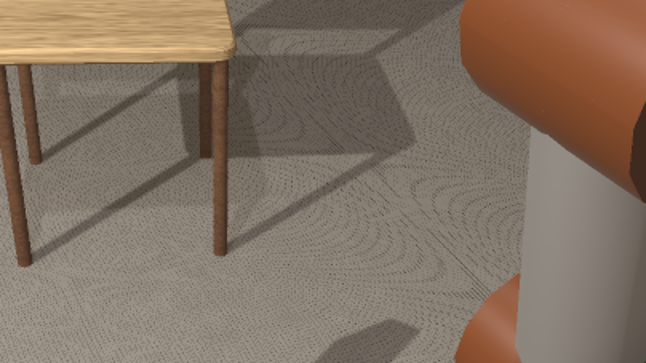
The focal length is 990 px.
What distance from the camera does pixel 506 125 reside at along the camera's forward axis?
2.56 metres

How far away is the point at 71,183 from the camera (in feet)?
7.21

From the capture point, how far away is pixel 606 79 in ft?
1.13

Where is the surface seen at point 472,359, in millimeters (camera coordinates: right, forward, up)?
(79, 515, -94)

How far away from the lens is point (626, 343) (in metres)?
0.45

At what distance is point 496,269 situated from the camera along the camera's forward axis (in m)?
2.03

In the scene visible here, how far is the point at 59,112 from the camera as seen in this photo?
96.77 inches

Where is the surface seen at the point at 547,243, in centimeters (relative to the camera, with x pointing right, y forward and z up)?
(9.8, 42.7, -2.7)

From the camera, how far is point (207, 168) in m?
2.29

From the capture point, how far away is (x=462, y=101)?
8.704 ft

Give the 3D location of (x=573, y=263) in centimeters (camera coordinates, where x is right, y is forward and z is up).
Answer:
(10.8, 42.1, -3.5)

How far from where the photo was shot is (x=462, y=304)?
1922mm
